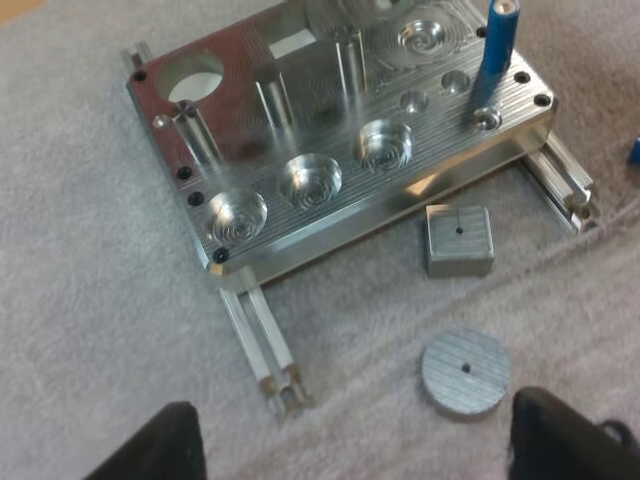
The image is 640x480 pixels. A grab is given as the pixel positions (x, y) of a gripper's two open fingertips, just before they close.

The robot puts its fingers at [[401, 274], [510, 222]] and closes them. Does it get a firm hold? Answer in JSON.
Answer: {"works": true}

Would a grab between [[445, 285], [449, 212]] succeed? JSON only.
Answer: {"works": false, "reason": "blocked"}

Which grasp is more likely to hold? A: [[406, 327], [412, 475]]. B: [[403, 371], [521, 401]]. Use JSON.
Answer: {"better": "B", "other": "slips"}

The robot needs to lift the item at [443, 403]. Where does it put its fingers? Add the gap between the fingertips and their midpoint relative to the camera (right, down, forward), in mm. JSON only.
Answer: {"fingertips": [[405, 360], [523, 398]], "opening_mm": 71, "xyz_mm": [78, 77, 365]}

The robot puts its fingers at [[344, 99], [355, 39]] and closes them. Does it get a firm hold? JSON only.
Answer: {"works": true}

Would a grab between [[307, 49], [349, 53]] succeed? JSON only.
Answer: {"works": false, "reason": "finger_hits_object"}

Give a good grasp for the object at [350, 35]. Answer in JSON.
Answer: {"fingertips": [[321, 73], [380, 64]]}

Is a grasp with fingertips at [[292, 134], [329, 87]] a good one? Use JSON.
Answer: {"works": false, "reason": "slips"}

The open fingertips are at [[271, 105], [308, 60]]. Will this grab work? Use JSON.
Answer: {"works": false, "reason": "finger_hits_object"}

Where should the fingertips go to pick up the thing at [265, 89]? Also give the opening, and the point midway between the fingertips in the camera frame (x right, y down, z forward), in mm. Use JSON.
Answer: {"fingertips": [[248, 115], [305, 98]], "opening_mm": 38, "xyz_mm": [-35, -92, 391]}

